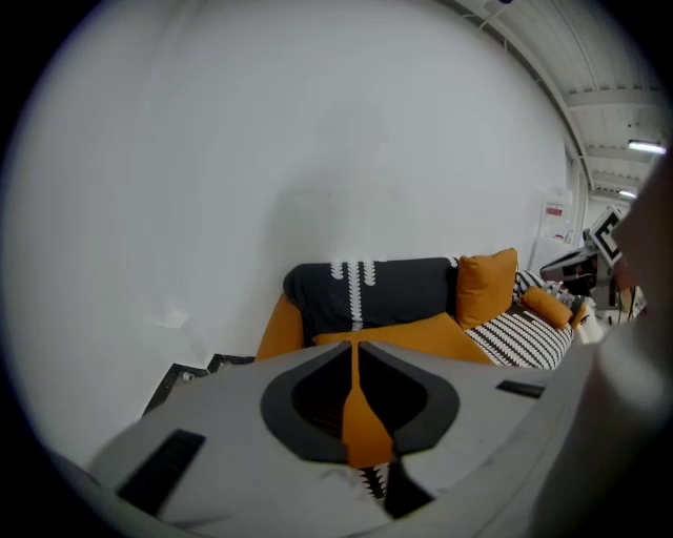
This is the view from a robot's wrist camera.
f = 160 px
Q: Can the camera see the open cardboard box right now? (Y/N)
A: N.
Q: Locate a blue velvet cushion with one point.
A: Not in the image.
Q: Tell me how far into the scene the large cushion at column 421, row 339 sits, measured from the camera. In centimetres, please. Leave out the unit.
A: 41.7
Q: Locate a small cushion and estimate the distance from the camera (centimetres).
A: column 487, row 287, 53.5 cm
